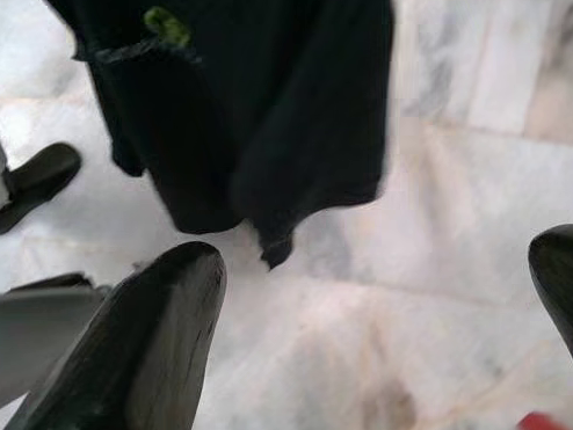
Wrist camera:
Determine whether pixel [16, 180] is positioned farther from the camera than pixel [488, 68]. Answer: no
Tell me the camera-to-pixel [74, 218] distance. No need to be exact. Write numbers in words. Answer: seventy-five centimetres
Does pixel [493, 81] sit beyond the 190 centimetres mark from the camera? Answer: no
